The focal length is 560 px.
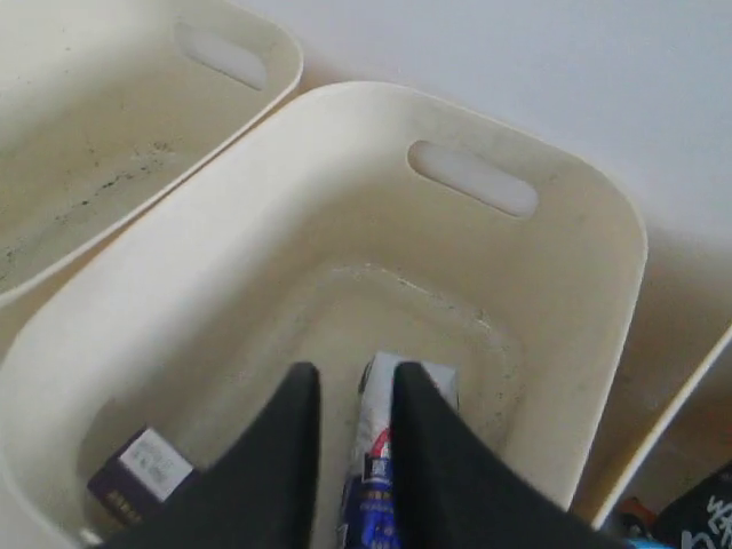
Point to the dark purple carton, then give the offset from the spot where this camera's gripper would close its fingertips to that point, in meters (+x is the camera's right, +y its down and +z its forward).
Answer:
(143,474), offset (-0.090, 0.060, 0.112)

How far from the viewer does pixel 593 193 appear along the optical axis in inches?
10.68

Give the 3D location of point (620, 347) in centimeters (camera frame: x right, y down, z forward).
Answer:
(9.1, 3.5, 20.2)

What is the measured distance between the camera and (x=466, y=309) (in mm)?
374

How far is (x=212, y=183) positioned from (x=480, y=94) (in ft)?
0.477

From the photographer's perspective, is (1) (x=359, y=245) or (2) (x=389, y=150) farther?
(1) (x=359, y=245)

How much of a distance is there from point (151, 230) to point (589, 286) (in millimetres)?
196

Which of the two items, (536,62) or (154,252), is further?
(536,62)

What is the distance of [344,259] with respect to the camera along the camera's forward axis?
387 mm

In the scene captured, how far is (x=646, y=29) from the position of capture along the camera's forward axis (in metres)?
0.235

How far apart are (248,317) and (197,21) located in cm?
19.9

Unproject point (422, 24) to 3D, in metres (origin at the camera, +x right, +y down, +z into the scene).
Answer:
(0.030, -0.116, 0.292)

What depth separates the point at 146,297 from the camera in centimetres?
24.2

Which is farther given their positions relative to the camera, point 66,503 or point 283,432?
point 66,503

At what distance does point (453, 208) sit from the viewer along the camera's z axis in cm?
33.7

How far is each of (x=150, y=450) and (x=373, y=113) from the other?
0.196 meters

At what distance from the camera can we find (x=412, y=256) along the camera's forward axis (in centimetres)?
37.5

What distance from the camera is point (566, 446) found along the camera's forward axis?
0.621 feet
